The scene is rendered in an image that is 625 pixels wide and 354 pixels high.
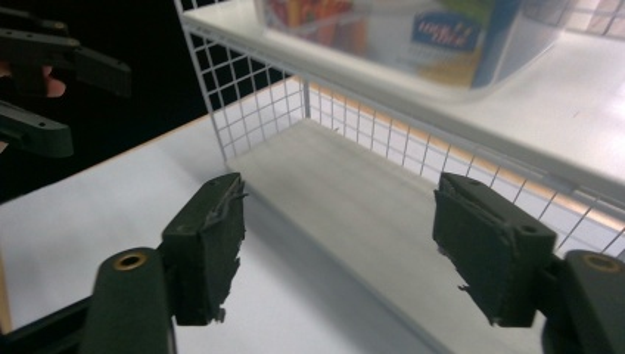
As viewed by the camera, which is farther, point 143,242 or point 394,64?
point 143,242

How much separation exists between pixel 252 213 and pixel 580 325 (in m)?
0.35

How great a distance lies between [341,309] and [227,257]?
234 mm

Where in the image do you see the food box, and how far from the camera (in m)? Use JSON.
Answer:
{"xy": [442, 37], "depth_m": 0.145}

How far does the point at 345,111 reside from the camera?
52.5 cm

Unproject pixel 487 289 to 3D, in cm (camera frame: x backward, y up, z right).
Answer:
(-7.6, -2.7, 4.2)

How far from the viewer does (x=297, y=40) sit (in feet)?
0.72

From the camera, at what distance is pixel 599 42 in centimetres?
19.9

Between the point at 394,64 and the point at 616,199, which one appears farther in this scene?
the point at 394,64

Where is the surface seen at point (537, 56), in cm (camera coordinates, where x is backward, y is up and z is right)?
(-18.5, 7.0, 13.1)

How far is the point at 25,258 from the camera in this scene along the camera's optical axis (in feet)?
1.17

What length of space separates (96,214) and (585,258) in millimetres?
467

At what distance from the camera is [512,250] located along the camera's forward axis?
0.07m

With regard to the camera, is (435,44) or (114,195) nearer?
(435,44)

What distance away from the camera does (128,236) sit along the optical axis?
369 mm

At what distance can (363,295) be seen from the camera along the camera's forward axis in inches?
11.68

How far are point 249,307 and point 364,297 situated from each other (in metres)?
0.11

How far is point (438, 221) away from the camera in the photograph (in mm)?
97
